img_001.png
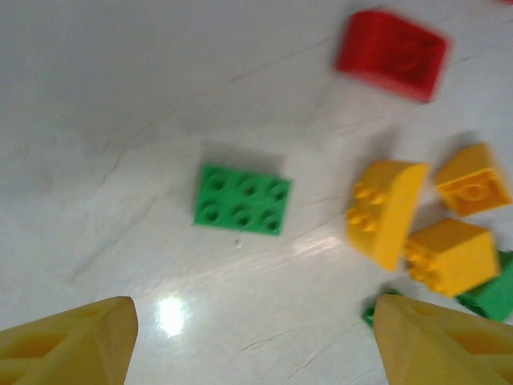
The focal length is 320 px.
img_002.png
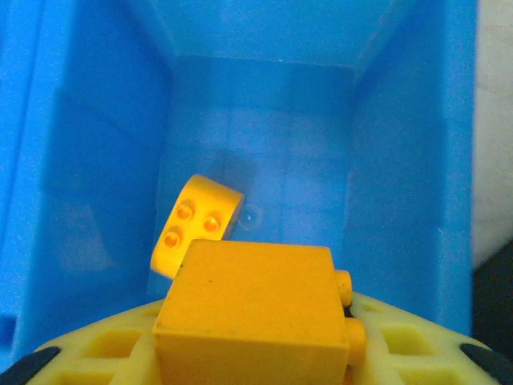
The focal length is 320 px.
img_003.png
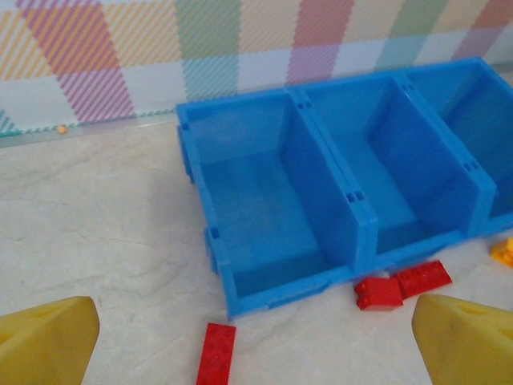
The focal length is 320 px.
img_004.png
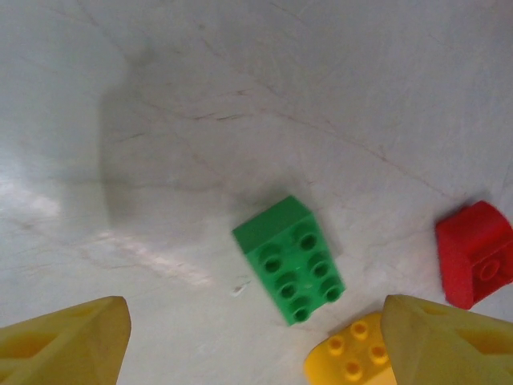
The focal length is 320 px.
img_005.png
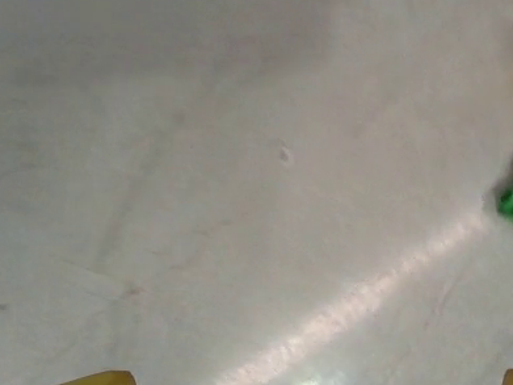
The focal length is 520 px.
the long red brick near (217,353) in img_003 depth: 13 inches
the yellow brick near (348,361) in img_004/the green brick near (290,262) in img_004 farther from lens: the yellow brick
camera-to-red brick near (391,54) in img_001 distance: 7 inches
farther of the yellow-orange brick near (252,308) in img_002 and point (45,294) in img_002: point (45,294) in img_002
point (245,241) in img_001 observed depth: 7 inches
